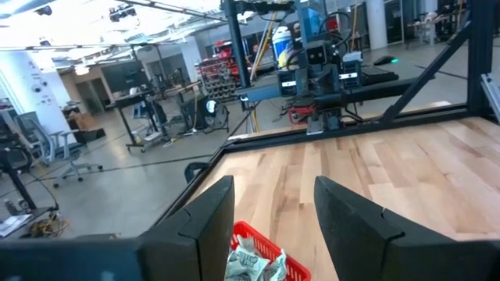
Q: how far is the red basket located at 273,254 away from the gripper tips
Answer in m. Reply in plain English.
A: The distance from the fingertips to the red basket is 0.241 m.
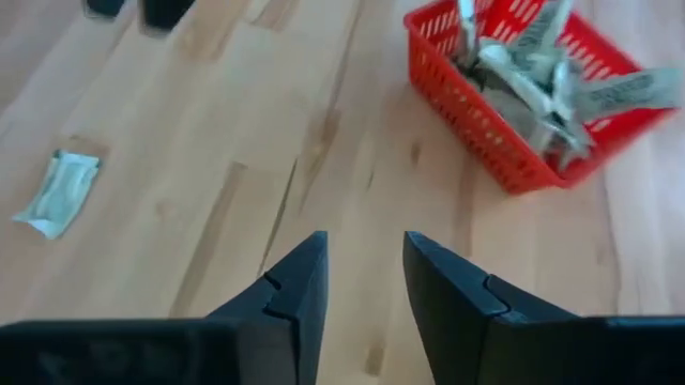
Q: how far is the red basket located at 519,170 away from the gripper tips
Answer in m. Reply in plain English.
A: The distance from the fingertips to the red basket is 0.154 m.
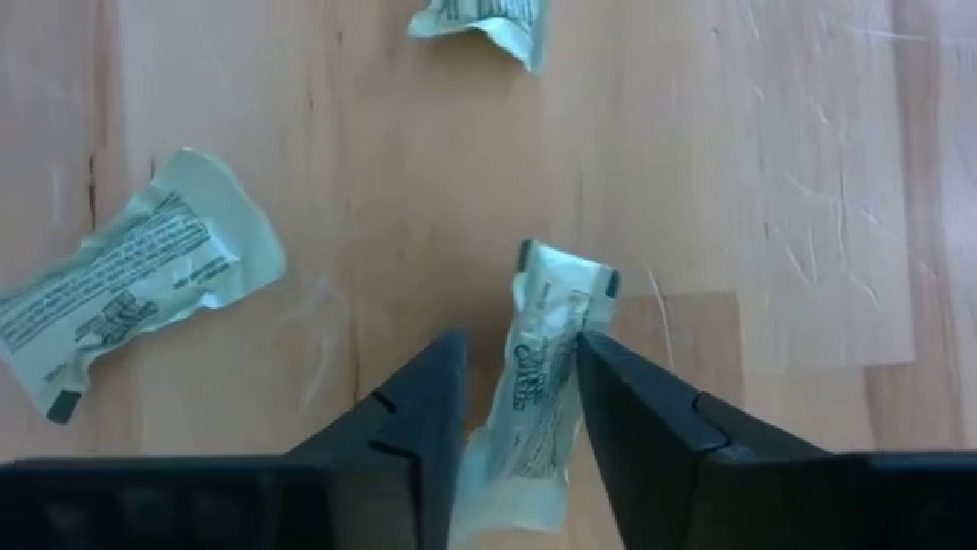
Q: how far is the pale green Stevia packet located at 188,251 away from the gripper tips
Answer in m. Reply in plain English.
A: The distance from the fingertips to the pale green Stevia packet located at 188,251 is 0.074 m.
